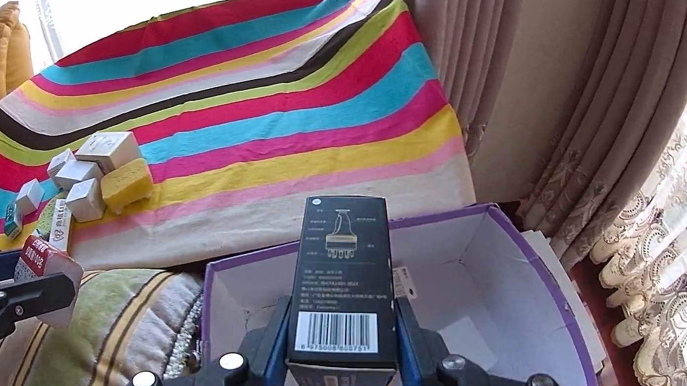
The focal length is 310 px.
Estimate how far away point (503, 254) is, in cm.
29.6
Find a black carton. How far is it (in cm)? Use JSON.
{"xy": [345, 283], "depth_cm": 11.1}
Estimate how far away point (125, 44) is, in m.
0.496
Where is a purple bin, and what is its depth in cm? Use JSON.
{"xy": [527, 264], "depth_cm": 26.4}
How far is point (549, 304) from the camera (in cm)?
24.0
